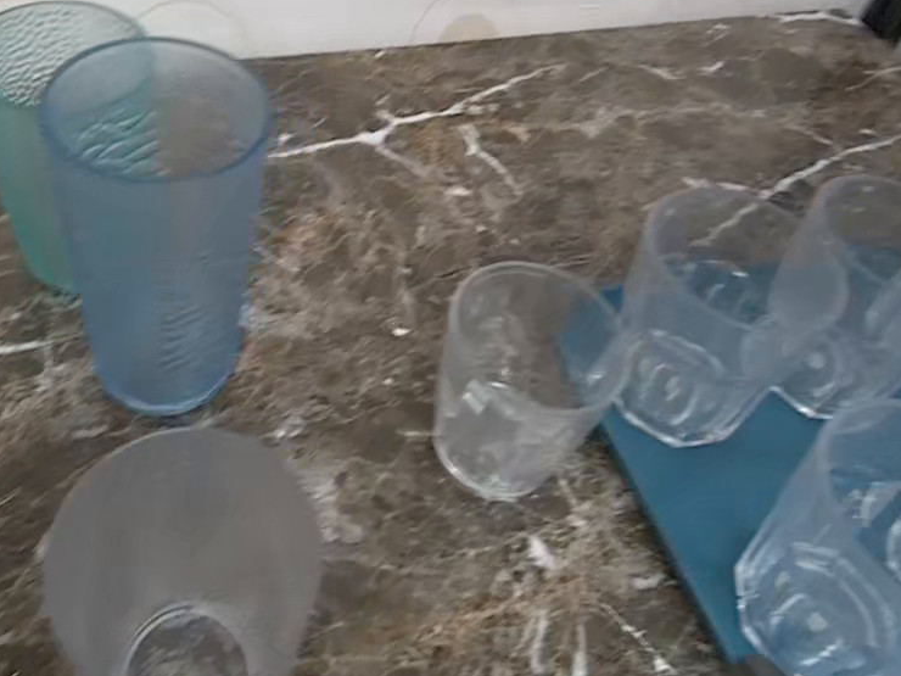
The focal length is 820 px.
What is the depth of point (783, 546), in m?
0.303
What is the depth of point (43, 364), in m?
0.384
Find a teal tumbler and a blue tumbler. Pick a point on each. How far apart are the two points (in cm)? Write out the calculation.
Teal tumbler: at (17, 49), depth ≈ 36.9 cm
Blue tumbler: at (146, 211), depth ≈ 27.9 cm
Difference across the image ≈ 10.6 cm
Depth difference = 36.9 - 27.9 = 9.0 cm
Total distance = √(difference across the image² + depth difference²) = √(10.6² + 9.0²) = 13.9 cm
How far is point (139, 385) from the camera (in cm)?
35.7
